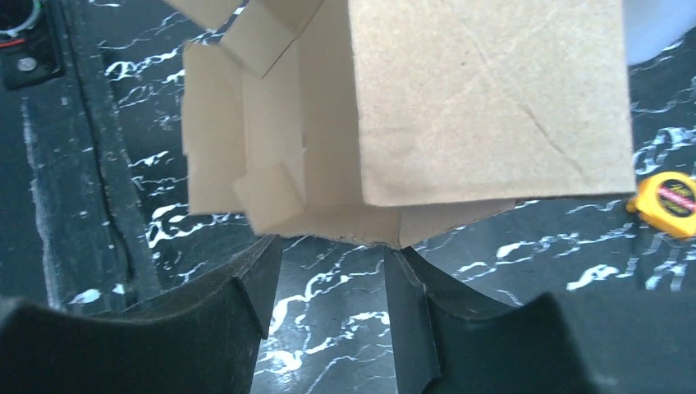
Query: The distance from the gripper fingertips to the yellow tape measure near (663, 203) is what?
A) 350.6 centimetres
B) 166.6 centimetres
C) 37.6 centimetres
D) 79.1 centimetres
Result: C) 37.6 centimetres
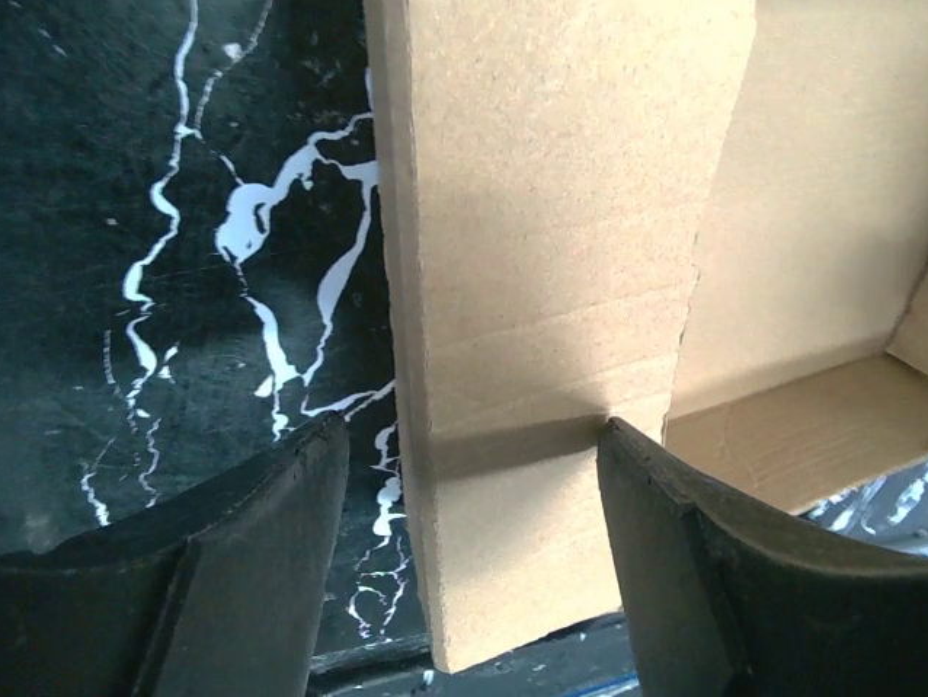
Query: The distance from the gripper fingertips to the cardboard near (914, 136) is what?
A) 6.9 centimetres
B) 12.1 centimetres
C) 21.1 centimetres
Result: C) 21.1 centimetres
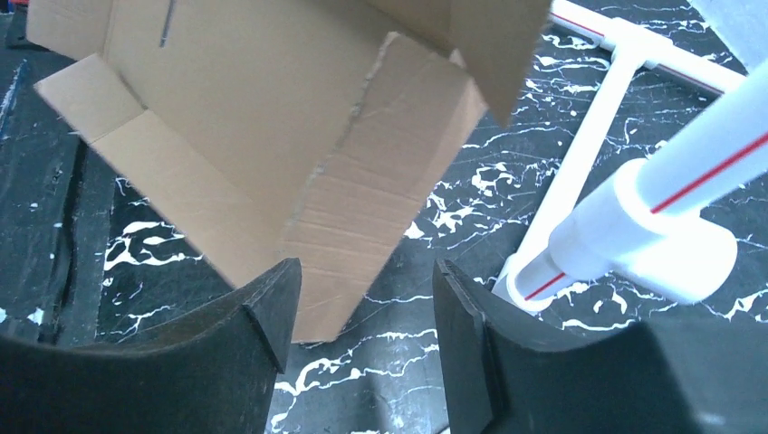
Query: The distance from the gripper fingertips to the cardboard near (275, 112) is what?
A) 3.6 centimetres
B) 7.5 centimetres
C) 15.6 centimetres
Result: C) 15.6 centimetres
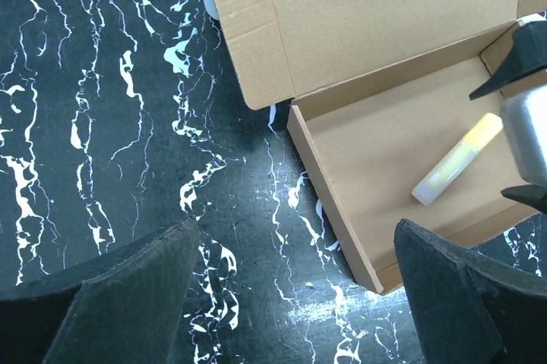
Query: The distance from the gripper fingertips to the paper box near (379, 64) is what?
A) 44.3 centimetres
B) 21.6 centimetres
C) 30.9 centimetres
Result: B) 21.6 centimetres
